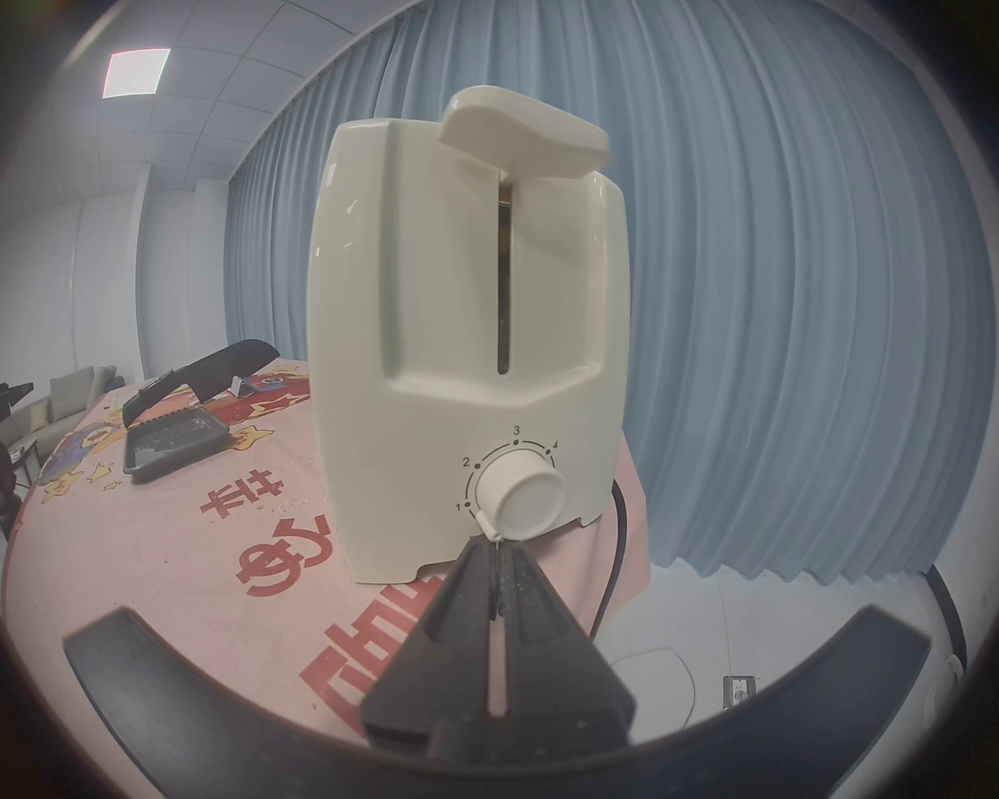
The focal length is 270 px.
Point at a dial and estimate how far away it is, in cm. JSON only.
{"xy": [518, 495], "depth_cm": 8.1}
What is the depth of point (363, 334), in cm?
6.6
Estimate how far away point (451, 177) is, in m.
0.07
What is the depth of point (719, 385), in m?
0.63
